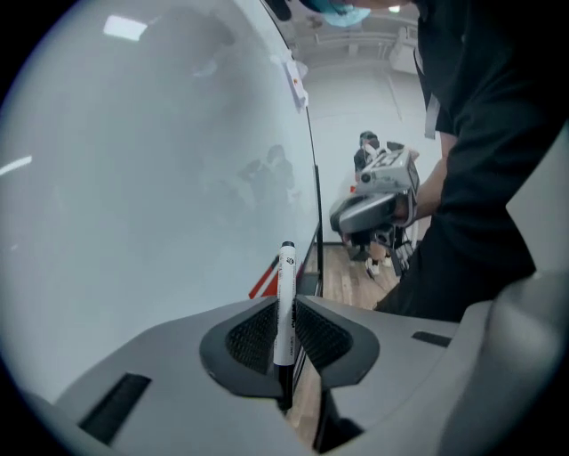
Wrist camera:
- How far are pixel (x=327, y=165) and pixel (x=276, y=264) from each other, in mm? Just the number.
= 1921
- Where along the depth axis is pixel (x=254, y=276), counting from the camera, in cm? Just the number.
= 14.2
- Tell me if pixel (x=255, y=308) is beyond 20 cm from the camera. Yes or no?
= no
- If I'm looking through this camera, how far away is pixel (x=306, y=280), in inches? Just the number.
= 12.3
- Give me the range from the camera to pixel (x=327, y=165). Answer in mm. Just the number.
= 1732
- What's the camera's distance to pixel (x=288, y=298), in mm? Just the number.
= 104
